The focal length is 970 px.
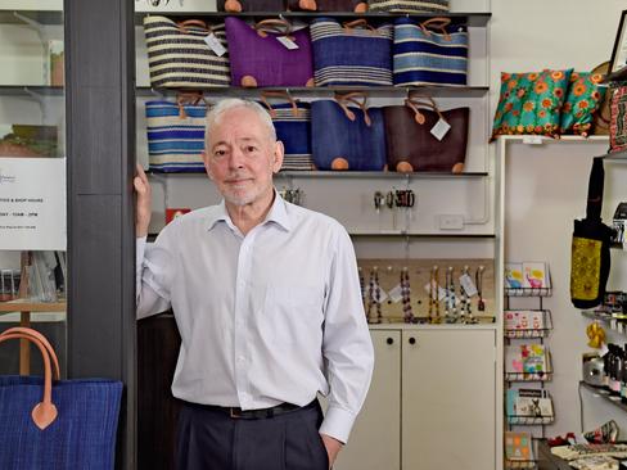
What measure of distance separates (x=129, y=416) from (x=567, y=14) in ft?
14.7

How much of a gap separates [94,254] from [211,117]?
72 cm

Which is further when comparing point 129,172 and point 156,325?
point 156,325

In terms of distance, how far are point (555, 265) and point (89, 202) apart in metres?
4.13

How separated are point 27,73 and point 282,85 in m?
3.35

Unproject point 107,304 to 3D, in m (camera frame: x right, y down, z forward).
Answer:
(-0.43, 0.15, 2.06)

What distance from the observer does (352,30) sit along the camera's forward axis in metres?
5.31

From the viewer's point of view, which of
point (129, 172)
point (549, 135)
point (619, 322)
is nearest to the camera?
point (129, 172)

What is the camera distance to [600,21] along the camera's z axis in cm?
568

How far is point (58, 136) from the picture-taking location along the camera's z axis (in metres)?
2.08

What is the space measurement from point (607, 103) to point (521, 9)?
2.68ft

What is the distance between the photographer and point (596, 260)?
474cm

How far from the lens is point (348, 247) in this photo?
272cm

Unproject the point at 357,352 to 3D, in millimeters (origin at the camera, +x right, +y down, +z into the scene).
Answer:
(124, 329, 2696)

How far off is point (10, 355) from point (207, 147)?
80cm

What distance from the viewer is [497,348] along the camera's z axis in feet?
17.3

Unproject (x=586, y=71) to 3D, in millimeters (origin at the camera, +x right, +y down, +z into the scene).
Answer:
(1623, -974, 5682)

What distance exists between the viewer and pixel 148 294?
2.67m

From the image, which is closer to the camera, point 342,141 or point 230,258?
point 230,258

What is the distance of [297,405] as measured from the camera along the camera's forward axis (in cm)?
258

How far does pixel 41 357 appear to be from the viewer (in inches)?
85.4

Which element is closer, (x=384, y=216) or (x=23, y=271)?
(x=23, y=271)

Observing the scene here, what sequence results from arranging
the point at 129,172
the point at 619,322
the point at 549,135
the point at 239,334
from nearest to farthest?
1. the point at 129,172
2. the point at 239,334
3. the point at 619,322
4. the point at 549,135
